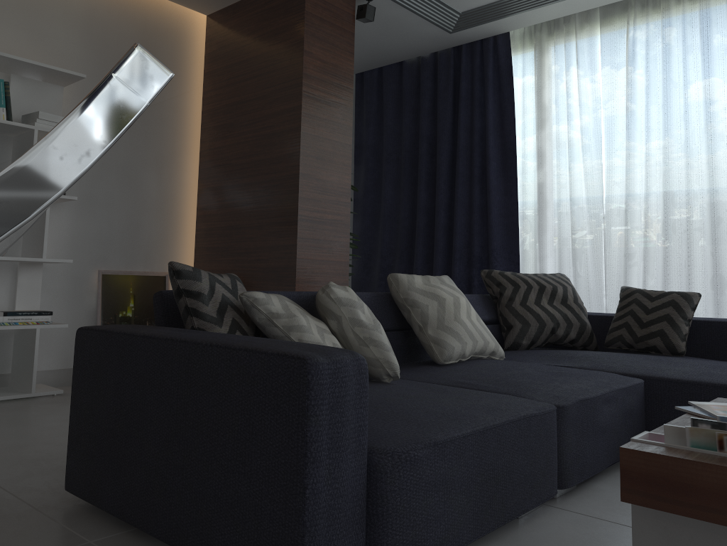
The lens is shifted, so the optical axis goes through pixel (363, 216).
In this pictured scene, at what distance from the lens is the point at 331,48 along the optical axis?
3987 mm

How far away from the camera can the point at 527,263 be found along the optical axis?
4.55 meters

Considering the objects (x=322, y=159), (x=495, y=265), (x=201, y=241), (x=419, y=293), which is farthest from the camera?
(x=495, y=265)

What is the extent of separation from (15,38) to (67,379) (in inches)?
80.2

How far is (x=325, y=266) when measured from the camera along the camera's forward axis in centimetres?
384

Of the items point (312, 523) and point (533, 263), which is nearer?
point (312, 523)

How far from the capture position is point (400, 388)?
76.9 inches

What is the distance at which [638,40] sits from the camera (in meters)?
4.19

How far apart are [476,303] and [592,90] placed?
6.27 feet

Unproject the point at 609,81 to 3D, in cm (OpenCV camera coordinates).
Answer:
(168, -92, 427)

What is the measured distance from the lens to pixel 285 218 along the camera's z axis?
12.3ft

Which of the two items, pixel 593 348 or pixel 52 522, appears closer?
pixel 52 522

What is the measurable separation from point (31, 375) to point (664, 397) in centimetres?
310

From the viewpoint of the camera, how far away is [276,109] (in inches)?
154

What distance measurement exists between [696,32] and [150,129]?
3.63 m

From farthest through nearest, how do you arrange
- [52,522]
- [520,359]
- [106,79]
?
[520,359] → [52,522] → [106,79]

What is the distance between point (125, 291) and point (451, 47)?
10.1 feet

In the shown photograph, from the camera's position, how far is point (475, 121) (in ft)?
15.9

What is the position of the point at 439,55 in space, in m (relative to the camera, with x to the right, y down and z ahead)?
(0.62, -1.32, 5.13)

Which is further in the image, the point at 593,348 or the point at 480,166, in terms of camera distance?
the point at 480,166

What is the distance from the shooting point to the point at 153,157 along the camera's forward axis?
4.29 meters

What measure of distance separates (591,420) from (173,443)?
52.5 inches

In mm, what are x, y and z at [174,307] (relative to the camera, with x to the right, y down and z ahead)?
(-592, 283, 1963)
